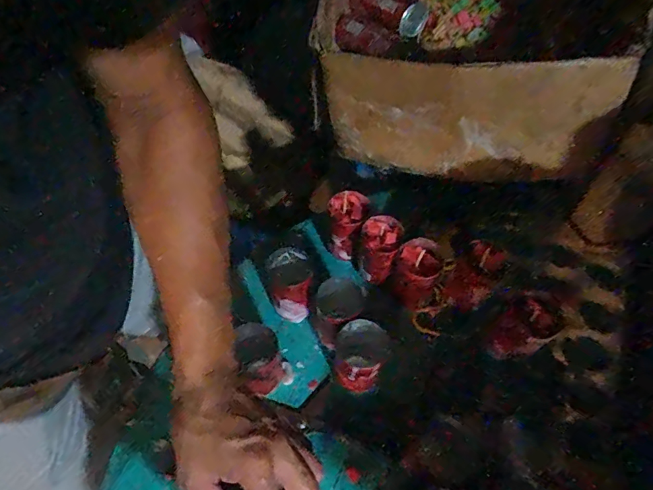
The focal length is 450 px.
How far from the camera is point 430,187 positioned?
0.67 m

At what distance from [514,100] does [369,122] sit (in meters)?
0.19

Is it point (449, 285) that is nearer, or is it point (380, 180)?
point (449, 285)

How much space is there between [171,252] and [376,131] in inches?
14.84

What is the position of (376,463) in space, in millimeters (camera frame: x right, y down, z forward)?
(52, 231, 470)

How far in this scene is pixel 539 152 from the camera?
0.56m

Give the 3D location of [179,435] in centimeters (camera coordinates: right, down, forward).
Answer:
(-11.4, 14.8, 34.2)

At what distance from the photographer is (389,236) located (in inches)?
21.15

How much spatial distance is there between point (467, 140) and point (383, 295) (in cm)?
23.1

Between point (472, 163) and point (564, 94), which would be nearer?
point (564, 94)

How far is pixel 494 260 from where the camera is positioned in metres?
0.53

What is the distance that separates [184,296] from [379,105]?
1.245ft

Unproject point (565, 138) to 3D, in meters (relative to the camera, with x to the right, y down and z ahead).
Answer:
(0.273, -0.122, 0.520)

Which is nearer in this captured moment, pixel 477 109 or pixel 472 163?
pixel 477 109

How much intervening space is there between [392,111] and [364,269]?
217 millimetres

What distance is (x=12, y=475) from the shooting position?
19.19 inches

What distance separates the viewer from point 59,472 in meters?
0.55

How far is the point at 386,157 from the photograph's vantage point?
665mm

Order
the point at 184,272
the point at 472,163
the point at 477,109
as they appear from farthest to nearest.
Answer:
the point at 472,163, the point at 477,109, the point at 184,272

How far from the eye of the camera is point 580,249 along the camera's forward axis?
0.58m

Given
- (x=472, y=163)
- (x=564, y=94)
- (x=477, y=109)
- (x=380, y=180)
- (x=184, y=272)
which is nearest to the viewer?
(x=184, y=272)

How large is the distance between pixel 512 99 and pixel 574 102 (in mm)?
62

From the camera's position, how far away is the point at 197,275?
0.37 meters
